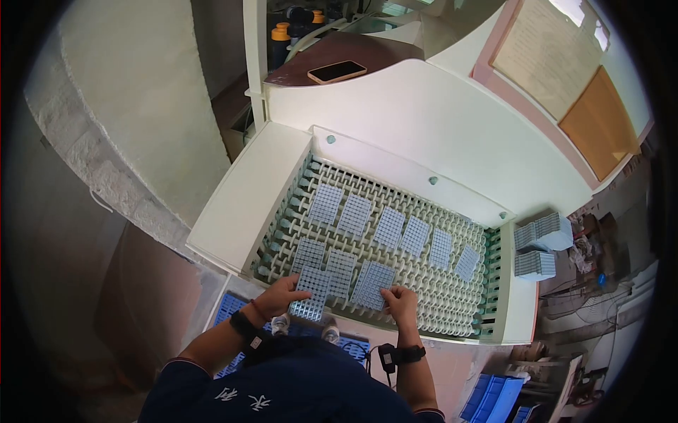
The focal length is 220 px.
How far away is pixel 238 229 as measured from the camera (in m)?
0.430

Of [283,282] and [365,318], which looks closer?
[283,282]

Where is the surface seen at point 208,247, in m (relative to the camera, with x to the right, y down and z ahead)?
(-0.265, 0.093, 0.400)

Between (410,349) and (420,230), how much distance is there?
0.342m

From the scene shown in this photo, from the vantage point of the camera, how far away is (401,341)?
15.17 inches

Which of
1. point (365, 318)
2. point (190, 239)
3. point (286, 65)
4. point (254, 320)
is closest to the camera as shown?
point (254, 320)

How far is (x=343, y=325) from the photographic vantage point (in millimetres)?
1258

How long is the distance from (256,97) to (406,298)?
2.219ft

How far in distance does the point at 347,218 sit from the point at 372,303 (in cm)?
23.1

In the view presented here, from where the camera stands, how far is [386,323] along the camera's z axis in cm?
48.0

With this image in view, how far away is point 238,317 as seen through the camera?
1.175 ft

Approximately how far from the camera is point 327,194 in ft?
1.981

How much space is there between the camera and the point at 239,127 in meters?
1.005

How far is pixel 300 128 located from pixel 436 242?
512mm

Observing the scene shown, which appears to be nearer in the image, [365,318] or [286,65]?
[365,318]

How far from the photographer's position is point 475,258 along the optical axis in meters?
0.581

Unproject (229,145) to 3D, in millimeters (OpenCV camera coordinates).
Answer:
(-559, -315, 1047)

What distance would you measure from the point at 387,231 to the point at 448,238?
21.3cm

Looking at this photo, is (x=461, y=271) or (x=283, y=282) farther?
(x=461, y=271)

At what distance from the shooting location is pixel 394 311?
424 millimetres

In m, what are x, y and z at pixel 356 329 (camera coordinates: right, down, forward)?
(0.158, 0.851, 1.292)

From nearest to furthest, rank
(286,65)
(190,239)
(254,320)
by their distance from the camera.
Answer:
1. (254,320)
2. (190,239)
3. (286,65)

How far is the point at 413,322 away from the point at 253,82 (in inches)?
29.35
